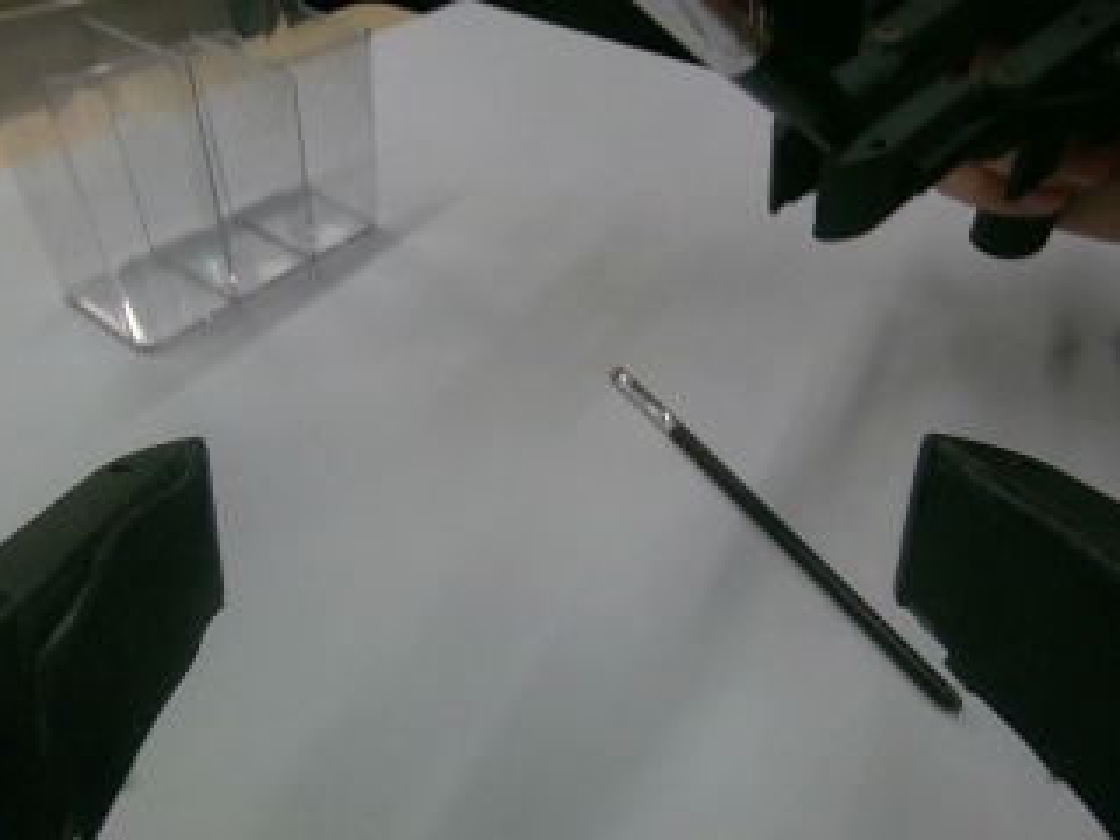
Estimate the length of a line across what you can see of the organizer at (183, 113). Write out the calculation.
True size ≈ 13.4 cm
Edge pixels: (27, 198), (369, 56)
Size in the image = √((369 − 27)² + (198 − 56)²) = 370 px
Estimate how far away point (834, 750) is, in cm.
19.0
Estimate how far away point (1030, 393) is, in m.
0.294
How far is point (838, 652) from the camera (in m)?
0.210
